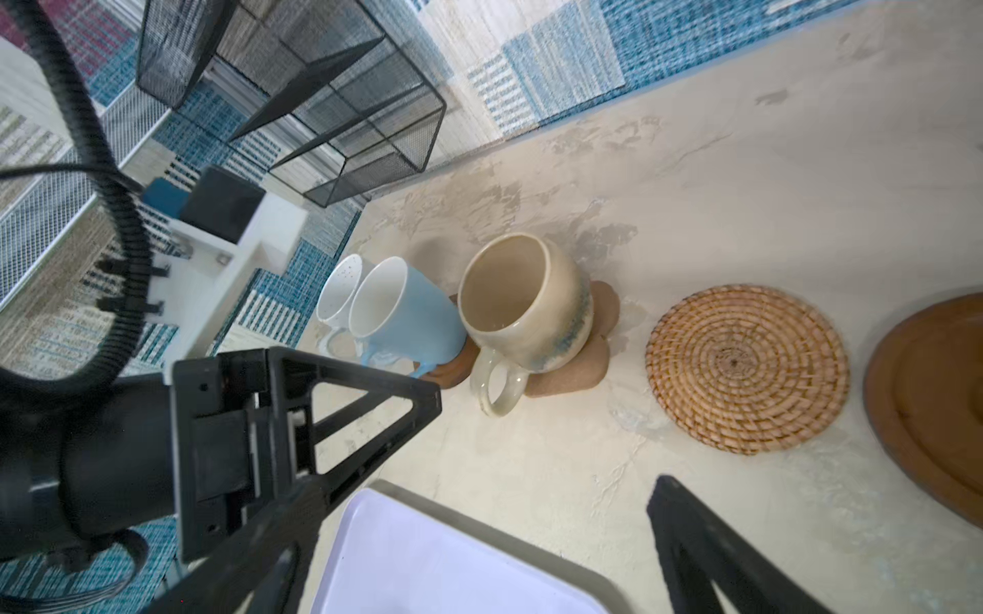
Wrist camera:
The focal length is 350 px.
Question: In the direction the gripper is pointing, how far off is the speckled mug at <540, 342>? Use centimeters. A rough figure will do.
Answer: Close to 14 cm.

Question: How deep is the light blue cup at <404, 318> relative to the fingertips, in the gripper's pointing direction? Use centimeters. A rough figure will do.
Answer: About 22 cm, forward only.

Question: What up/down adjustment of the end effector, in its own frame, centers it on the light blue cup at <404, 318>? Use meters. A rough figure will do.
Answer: Go 0.07 m down.

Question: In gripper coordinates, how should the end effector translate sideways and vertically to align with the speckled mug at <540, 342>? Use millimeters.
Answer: Go 41 mm to the right and 45 mm down.

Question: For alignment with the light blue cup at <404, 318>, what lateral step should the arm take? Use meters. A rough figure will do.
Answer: That's 0.07 m to the left.

